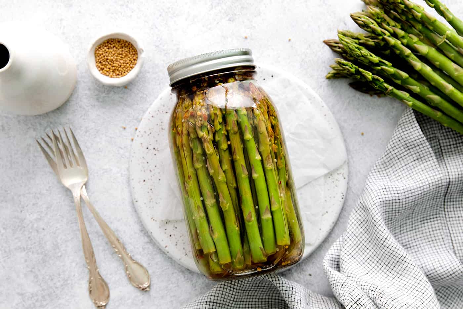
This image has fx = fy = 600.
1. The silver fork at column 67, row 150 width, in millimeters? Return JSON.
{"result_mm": 20}
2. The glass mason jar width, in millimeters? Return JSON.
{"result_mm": 87}
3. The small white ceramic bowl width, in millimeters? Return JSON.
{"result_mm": 47}
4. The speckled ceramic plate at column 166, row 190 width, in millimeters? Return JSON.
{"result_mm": 191}
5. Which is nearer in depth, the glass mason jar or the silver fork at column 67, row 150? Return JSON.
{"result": "glass mason jar"}
